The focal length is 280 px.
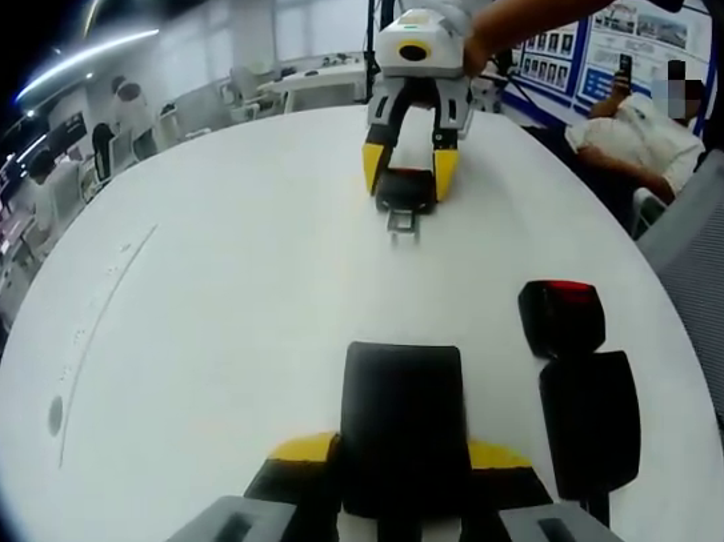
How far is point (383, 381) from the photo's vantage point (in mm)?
101

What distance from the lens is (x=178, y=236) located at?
25.6cm

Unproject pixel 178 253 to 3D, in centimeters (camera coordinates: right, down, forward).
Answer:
(-17.9, -2.3, 23.3)

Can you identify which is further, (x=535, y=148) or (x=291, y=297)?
(x=535, y=148)

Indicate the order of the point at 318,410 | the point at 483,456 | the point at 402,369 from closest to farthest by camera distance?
the point at 483,456
the point at 402,369
the point at 318,410

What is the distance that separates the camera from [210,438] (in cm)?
11.5

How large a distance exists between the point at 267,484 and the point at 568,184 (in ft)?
1.392

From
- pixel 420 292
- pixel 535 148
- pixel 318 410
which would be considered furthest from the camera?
pixel 535 148

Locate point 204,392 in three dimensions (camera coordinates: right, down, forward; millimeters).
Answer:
(-94, 66, 135)

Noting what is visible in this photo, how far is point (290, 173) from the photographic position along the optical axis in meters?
0.321

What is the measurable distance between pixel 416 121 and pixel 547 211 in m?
0.317

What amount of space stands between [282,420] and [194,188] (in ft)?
1.163

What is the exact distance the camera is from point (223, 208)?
0.280m

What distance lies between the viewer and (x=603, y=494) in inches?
2.23

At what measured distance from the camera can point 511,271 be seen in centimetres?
18.3

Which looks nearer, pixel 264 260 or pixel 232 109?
pixel 264 260

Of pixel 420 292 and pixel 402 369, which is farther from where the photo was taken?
pixel 420 292

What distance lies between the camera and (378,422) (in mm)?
90

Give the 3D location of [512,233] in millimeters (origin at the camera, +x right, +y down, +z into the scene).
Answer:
(126, -35, 215)

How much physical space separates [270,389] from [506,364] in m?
0.129

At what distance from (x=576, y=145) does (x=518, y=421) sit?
114.8 centimetres

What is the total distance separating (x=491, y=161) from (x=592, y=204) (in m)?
0.145

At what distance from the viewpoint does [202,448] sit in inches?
4.37
